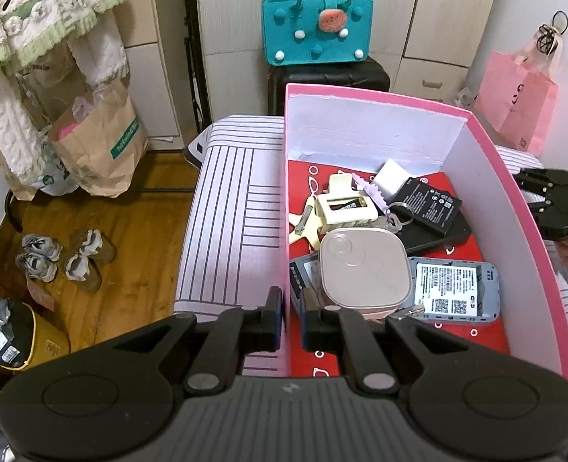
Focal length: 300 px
the spot at pixel 479,352 vs the spot at pixel 191,332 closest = the spot at pixel 479,352
the spot at pixel 182,436 vs the spot at pixel 48,220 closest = the spot at pixel 182,436
the spot at pixel 448,76 vs the spot at pixel 182,260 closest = the spot at pixel 182,260
